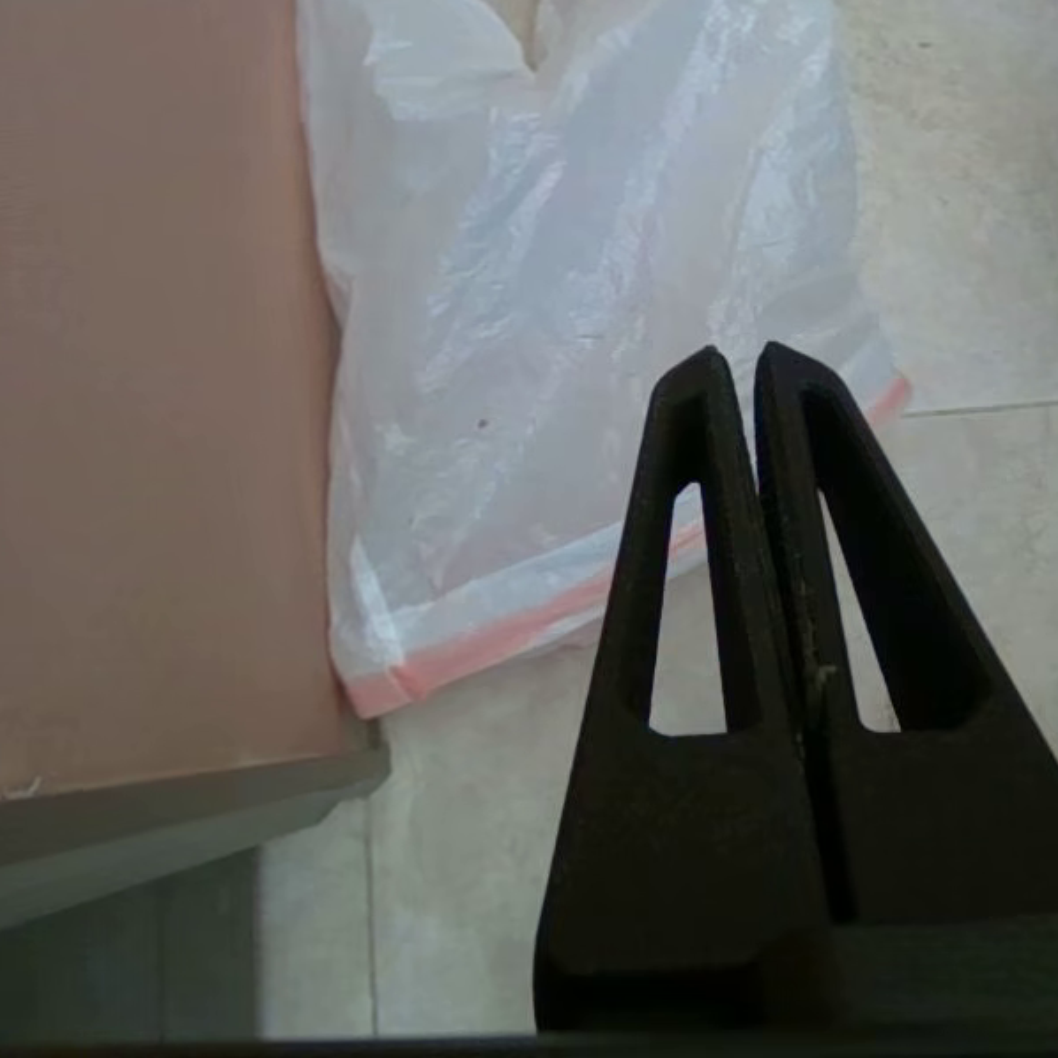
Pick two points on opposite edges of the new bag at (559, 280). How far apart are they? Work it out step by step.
Physical span ≈ 27.2 cm
Edges: (329, 294), (856, 264)
Span in pixels = √((856 - 329)² + (294 - 264)²) = 528 px
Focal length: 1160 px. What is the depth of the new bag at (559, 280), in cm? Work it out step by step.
Depth = focal length × physical span / span in pixels = 1160 × 27.2 / 528 = 59.8 cm
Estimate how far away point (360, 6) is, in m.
0.61
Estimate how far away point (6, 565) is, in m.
0.31
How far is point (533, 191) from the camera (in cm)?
57.9
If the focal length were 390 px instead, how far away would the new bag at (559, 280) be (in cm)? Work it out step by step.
Depth = focal length × physical span / span in pixels = 390 × 27.2 / 528 = 20.1 cm
